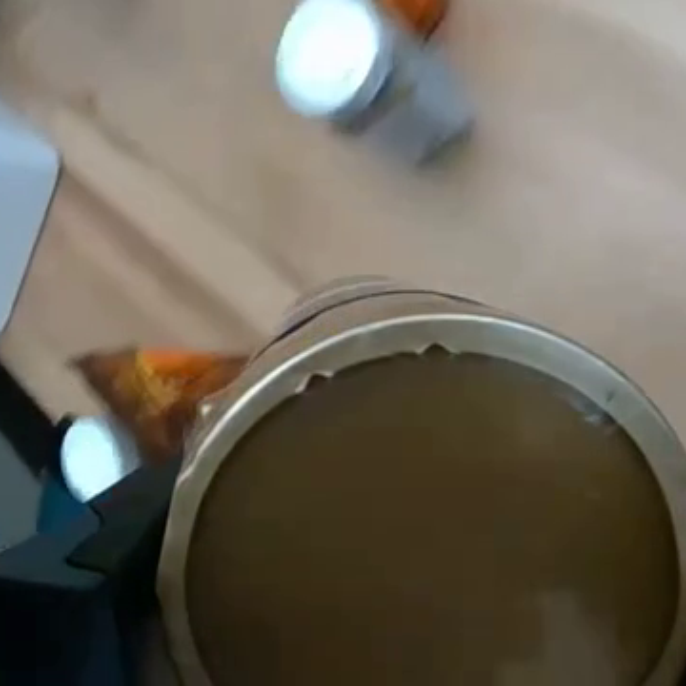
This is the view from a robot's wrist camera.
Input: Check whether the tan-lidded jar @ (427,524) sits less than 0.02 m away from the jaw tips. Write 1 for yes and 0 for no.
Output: 0
